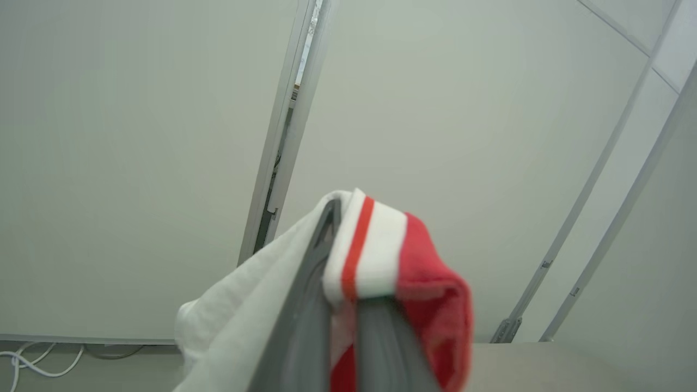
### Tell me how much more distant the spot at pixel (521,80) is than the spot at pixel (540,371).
approximately 10.5 cm

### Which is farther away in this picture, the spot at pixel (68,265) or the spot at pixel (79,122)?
the spot at pixel (68,265)

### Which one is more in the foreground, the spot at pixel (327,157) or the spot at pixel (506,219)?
the spot at pixel (327,157)

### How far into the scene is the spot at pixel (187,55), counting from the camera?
approximately 48.1 cm

